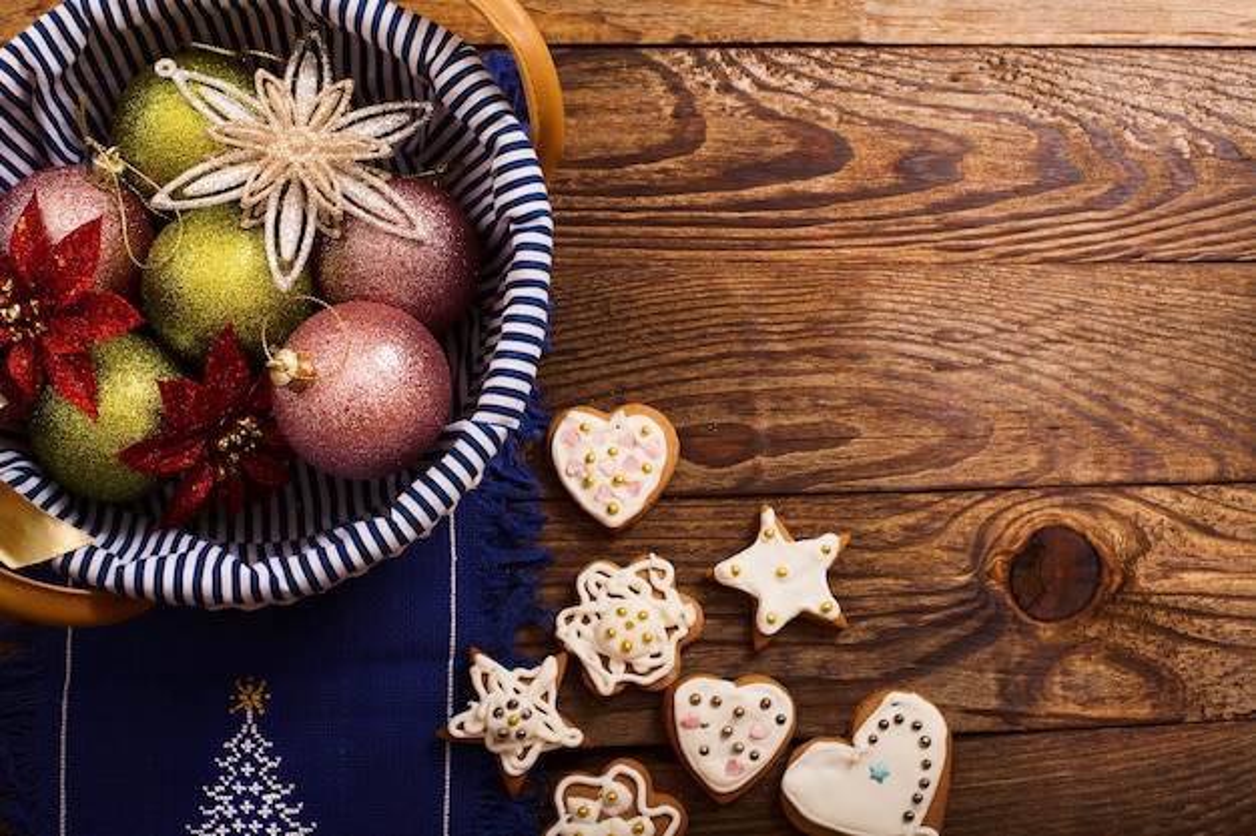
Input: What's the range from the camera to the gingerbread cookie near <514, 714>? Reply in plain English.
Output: Roughly 800 millimeters.
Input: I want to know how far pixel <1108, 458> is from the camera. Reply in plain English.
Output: Maybe 861 millimeters.
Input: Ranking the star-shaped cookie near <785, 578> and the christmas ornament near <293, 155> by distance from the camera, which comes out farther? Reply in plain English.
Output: I think the star-shaped cookie.
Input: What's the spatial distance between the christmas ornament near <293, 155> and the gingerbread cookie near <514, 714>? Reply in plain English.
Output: Looks like 256 millimeters.
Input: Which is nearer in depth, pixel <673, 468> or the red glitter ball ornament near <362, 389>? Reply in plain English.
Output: The red glitter ball ornament near <362, 389> sits closer.
